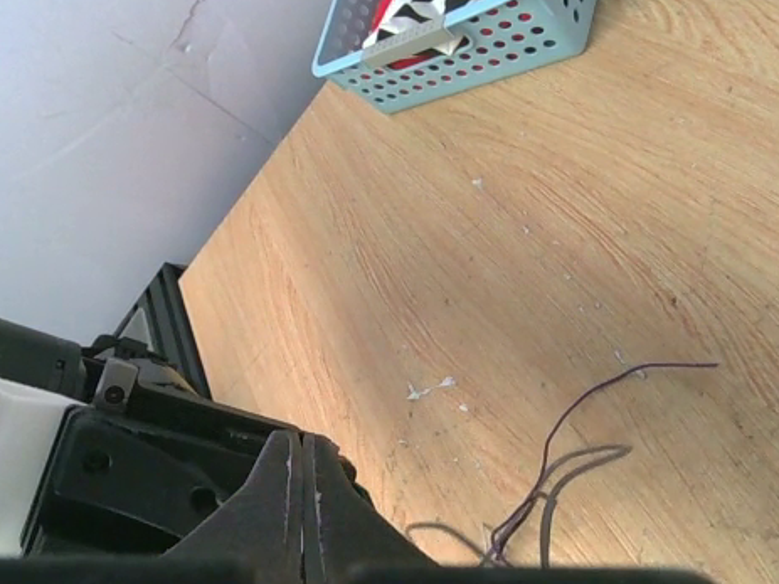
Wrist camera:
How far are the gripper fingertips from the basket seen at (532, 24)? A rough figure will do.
Approx. 16 inches.
